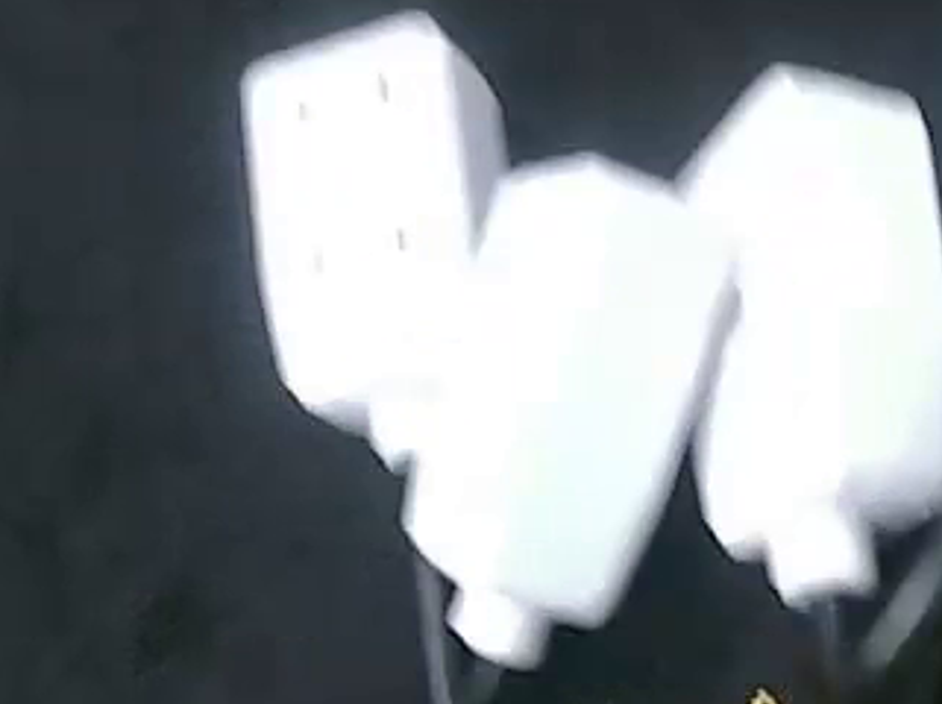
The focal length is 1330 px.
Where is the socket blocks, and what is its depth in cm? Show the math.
Pixel: (829, 327)
Edge pixels: (814, 73), (836, 594)
Apparent size = √((836 - 814)² + (594 - 73)²) = 521 px
Actual size ≈ 5.8 cm
Depth = focal length × actual size / apparent size = 1330 × 5.8 / 521 = 14.8 cm
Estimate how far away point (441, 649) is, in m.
0.173
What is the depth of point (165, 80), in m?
0.221
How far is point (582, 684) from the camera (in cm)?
16.8
